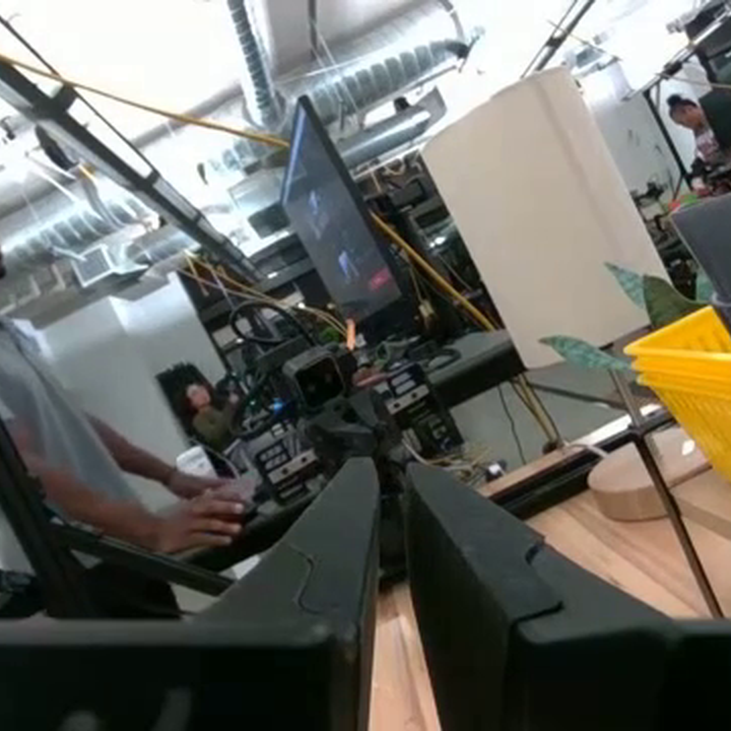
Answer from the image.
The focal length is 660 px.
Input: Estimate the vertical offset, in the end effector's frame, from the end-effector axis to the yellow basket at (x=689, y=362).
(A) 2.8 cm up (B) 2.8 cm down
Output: B
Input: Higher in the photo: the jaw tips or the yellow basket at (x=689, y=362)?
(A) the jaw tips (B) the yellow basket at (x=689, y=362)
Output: B
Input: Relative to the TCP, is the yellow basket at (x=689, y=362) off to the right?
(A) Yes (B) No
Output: A
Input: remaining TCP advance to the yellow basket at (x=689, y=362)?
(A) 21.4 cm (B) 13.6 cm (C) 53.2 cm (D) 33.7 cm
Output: B
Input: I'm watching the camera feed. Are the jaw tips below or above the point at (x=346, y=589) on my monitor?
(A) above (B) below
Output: A
